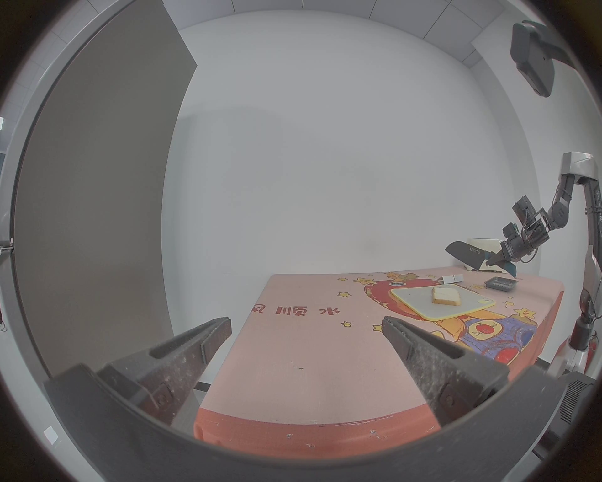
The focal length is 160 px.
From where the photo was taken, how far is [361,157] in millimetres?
671

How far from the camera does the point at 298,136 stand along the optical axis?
65.5cm

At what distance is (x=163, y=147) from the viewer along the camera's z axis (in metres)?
0.407

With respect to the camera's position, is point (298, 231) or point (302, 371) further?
point (298, 231)

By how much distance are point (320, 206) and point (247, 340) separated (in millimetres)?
558

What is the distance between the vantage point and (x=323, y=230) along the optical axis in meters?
0.672

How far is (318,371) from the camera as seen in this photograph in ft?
0.558

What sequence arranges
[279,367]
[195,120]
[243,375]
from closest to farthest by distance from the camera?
[243,375] → [279,367] → [195,120]

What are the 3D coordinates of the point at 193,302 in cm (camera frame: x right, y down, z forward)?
(-50.0, 28.8, 65.0)

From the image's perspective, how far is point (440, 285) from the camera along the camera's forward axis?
448 millimetres

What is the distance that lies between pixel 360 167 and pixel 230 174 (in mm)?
571

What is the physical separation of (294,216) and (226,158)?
0.400 meters

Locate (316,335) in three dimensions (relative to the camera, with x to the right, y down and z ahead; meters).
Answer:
(0.026, 0.159, 0.251)

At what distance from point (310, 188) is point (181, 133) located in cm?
71.9

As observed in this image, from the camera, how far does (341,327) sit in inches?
10.80

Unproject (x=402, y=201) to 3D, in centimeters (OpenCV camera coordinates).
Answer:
(47.9, -18.4, 68.7)

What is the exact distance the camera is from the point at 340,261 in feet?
2.223

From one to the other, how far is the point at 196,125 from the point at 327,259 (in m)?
0.902

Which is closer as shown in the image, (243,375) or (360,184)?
(243,375)

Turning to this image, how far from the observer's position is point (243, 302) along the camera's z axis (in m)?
0.658

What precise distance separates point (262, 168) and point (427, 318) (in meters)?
0.737

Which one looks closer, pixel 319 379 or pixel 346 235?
pixel 319 379

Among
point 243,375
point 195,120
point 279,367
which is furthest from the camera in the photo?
point 195,120
